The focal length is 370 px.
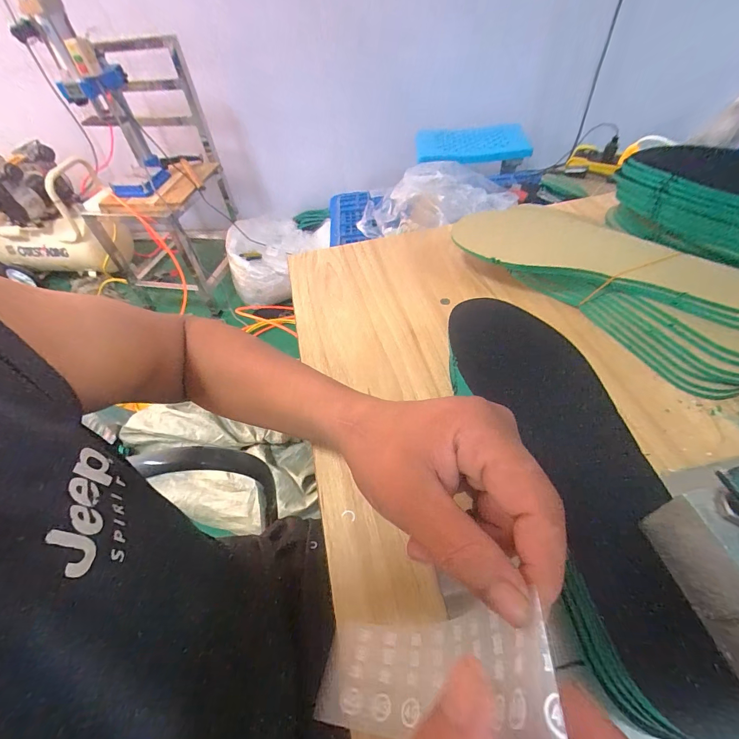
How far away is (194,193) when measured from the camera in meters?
1.29

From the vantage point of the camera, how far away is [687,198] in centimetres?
35.3

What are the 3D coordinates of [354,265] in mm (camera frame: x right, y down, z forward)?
(-19, -130, 459)

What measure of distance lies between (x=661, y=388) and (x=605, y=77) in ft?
4.61

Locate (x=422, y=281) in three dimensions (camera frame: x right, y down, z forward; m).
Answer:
(0.062, -0.103, 0.428)

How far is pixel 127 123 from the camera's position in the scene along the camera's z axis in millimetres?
1204

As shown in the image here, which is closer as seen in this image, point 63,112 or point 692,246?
point 692,246

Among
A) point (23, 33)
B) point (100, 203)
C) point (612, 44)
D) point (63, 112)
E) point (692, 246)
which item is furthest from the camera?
point (63, 112)

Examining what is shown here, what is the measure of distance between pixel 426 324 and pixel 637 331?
191 millimetres

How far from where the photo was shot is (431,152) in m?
1.42

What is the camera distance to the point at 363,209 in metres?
1.01

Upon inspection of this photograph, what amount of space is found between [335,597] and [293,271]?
35.1 centimetres

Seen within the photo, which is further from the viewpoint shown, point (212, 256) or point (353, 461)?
point (212, 256)

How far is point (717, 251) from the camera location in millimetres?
350

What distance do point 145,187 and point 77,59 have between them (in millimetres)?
349

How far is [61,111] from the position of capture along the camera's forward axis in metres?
1.44

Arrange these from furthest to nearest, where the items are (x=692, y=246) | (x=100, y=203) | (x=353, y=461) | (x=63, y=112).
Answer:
(x=63, y=112) → (x=100, y=203) → (x=692, y=246) → (x=353, y=461)

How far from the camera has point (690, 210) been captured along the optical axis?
355mm

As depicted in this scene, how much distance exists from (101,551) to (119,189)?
154.4cm

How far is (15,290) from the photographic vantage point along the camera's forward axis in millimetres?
213

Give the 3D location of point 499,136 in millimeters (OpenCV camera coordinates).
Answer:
(447, -799, 1257)

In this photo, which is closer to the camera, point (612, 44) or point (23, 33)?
point (23, 33)

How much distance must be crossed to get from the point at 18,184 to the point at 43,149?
173 mm
